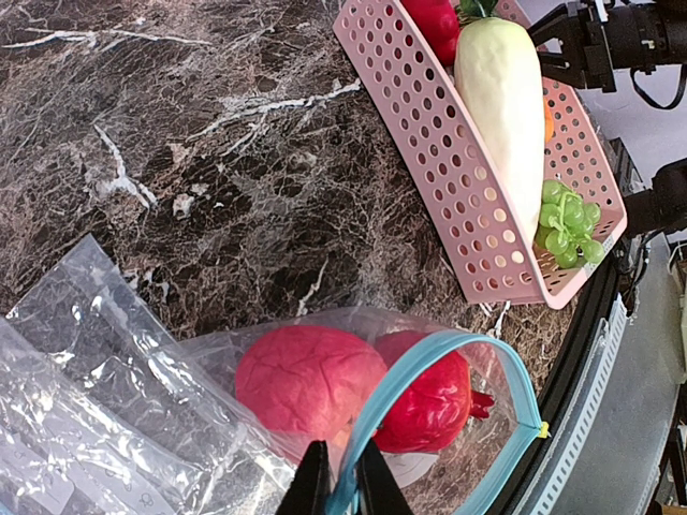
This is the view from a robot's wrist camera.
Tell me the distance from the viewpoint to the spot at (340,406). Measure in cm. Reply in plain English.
Depth: 13.1cm.
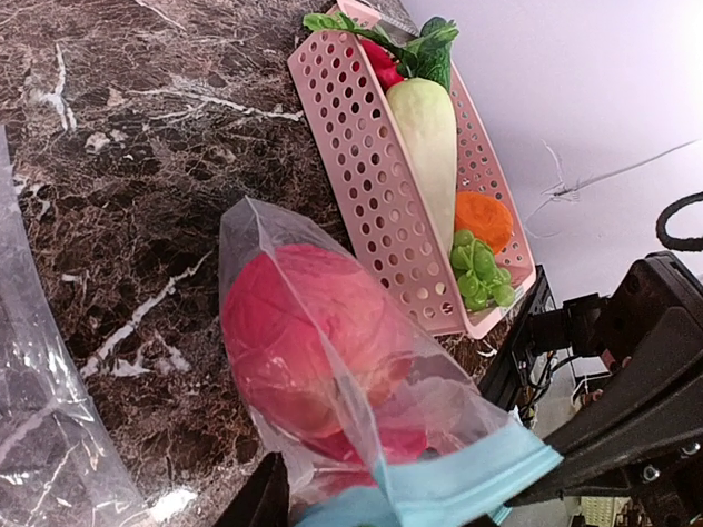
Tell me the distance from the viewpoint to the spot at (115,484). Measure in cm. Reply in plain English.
Depth: 14.0cm.
